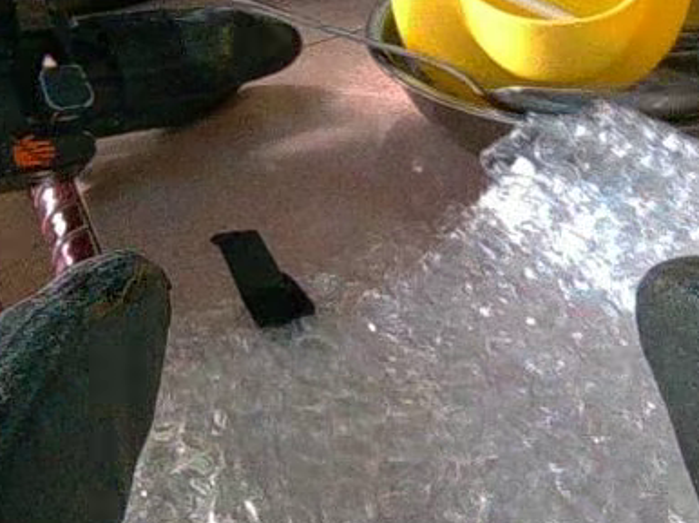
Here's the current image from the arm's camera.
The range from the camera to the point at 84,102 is 9in.
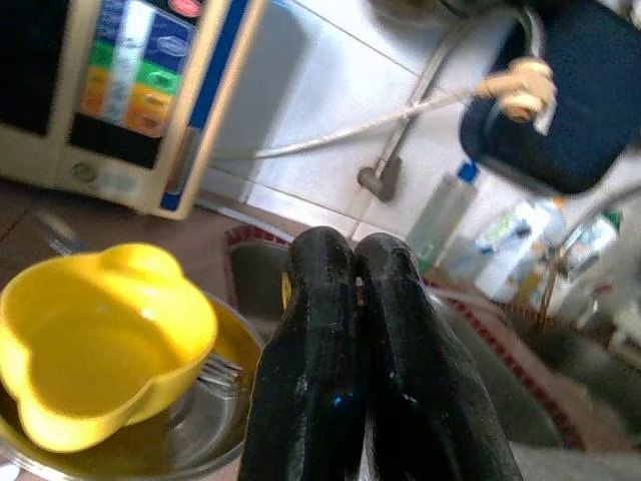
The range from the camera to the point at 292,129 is 22in.
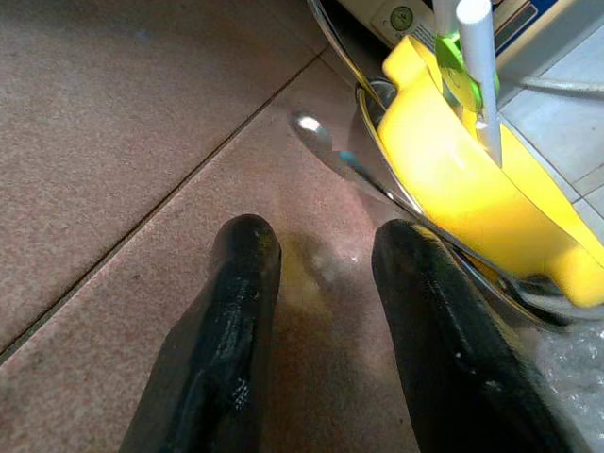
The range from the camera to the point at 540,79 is 18in.
